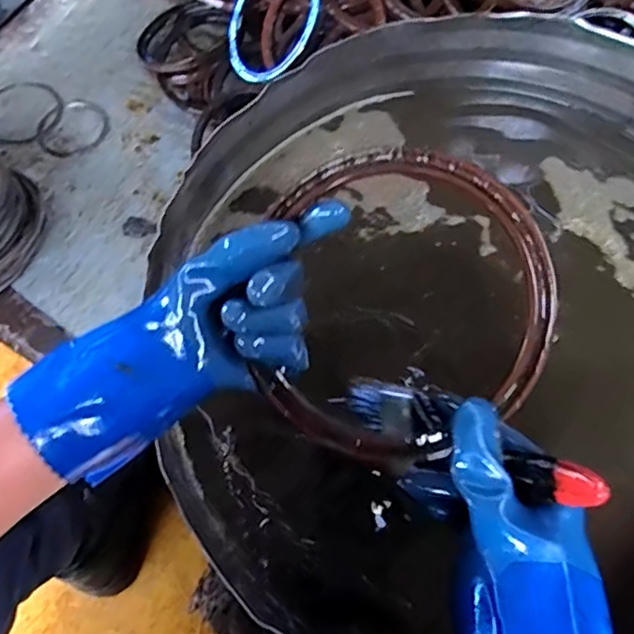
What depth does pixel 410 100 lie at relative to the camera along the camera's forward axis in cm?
65.9

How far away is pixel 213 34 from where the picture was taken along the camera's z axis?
3.516 ft

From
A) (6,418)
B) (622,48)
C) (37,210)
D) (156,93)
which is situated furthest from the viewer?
(156,93)

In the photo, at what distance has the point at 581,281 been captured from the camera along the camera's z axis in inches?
22.49

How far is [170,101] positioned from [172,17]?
0.158 m

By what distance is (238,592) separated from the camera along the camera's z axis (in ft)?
1.553

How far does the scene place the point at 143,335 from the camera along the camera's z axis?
36.7cm

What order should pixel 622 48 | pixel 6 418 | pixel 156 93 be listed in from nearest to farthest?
pixel 6 418 → pixel 622 48 → pixel 156 93

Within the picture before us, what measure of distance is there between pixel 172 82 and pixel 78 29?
9.57 inches

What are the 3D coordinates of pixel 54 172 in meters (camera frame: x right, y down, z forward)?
(-0.419, -0.231, 0.985)

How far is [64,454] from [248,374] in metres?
0.115

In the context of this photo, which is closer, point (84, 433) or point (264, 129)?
point (84, 433)

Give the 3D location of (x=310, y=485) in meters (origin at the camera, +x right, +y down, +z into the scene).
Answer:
(-0.005, 0.135, 0.495)

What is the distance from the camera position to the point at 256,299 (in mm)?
348

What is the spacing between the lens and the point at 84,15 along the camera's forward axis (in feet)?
3.666

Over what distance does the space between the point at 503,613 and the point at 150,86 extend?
3.232ft

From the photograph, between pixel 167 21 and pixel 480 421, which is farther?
pixel 167 21

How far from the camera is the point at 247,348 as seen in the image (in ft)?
1.226

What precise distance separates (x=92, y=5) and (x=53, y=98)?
8.39 inches

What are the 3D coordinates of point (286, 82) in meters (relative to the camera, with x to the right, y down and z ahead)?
(-0.028, -0.219, 0.573)

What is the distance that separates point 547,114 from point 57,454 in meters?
0.574

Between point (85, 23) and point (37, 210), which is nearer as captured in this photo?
point (37, 210)

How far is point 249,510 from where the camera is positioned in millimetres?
495
